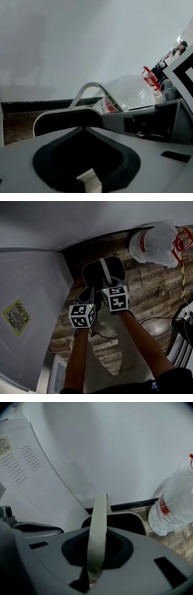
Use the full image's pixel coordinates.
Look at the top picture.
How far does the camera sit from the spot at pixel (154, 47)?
571 millimetres
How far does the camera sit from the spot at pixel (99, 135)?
89 millimetres
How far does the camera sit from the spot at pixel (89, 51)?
319 millimetres
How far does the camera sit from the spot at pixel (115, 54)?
413 millimetres
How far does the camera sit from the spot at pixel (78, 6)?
159 millimetres
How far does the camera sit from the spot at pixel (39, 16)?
133 millimetres
